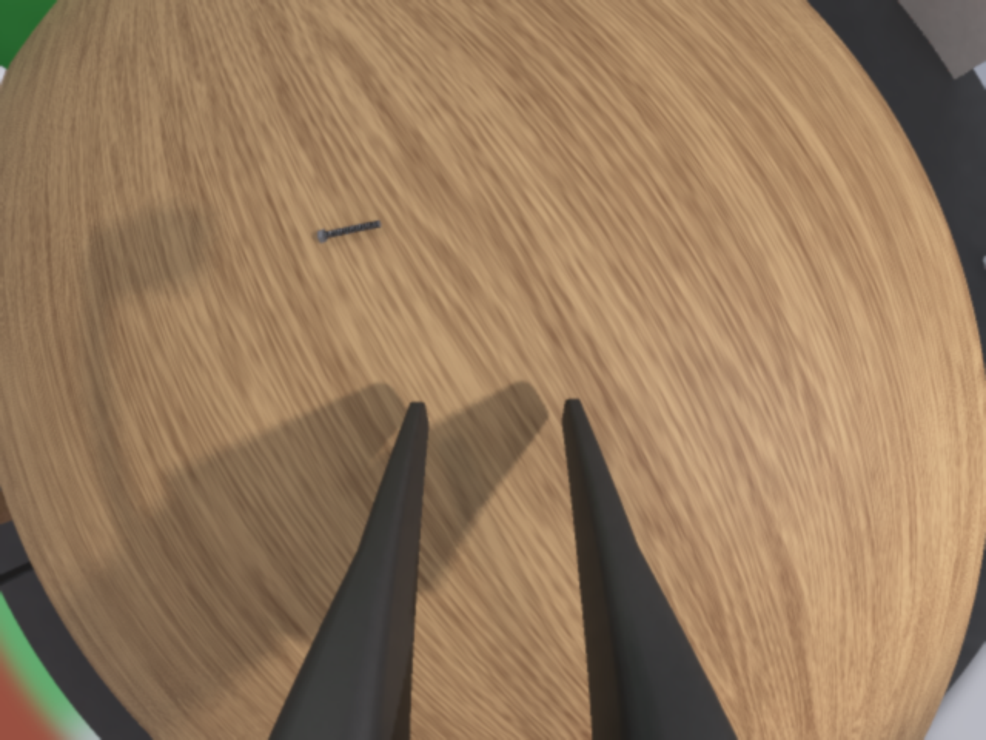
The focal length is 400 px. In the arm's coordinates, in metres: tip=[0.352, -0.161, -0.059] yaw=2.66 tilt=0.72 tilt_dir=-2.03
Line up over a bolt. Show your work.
Bolt: pixel (347, 230)
Going straight down, the gripper lands at: (495, 406)
Error right in the picture ≈ -0.052 m
Error up in the picture ≈ 0.063 m
Picture right, in the arm's axes = (cos(yaw), sin(yaw)) = (cos(2.66), sin(2.66)) = (-0.886, 0.463)
Picture up, in the arm's axes = (-sin(yaw), cos(yaw)) = (-0.463, -0.886)
Move = error right × picture right + error up × picture up = -0.052 × (-0.886, 0.463) + 0.063 × (-0.463, -0.886) = (0.017, -0.080) m
New position = tip + move = (0.352, -0.161) + (0.017, -0.080) = (0.369, -0.241) m
Distance to move = √(0.017² + (-0.080)²) = 0.082 m
Already lined up (within 0.02 m)? 0.082 ≥ 0.02, so no
